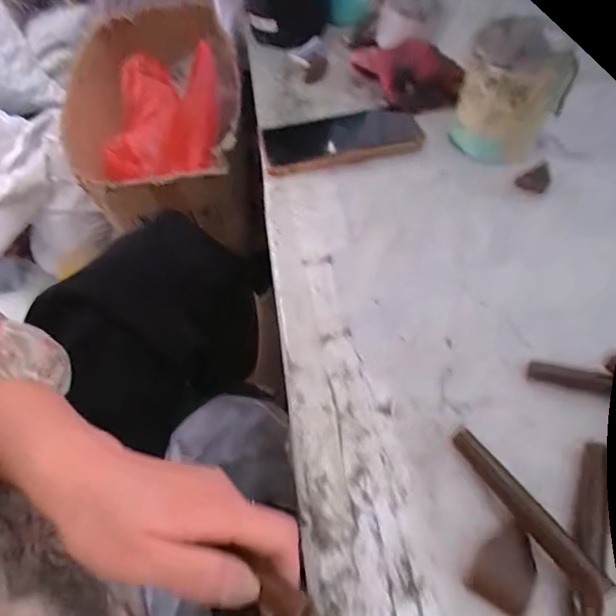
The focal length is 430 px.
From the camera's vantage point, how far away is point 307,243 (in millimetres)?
377

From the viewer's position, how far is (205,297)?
481mm

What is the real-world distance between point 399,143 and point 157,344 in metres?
0.337

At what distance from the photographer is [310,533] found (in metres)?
0.240

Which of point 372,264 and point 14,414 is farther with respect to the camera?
point 372,264

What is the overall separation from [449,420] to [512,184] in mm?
244

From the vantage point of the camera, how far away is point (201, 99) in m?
0.860

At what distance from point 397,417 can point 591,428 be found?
0.367 feet

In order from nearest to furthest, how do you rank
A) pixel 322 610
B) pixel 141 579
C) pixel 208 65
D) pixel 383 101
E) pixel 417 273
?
1. pixel 141 579
2. pixel 322 610
3. pixel 417 273
4. pixel 383 101
5. pixel 208 65

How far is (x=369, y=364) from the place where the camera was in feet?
0.987

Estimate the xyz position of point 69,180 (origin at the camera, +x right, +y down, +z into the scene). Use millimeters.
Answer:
(-449, -239, 806)

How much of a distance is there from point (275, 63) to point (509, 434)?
0.588 m

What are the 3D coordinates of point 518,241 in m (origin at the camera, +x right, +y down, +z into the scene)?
(0.174, -0.055, 0.353)

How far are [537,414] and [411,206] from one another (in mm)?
205

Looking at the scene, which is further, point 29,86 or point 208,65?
point 29,86

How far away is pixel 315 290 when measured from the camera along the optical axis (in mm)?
341

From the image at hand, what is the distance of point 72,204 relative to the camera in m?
0.830

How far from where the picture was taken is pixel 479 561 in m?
0.224

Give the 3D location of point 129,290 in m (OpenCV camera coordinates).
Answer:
(-0.188, -0.019, 0.450)

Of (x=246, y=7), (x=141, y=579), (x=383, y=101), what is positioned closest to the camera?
(x=141, y=579)

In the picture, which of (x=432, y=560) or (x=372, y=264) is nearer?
(x=432, y=560)

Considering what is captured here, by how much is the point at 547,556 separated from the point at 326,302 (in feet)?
0.674

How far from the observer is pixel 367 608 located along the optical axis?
0.218 meters
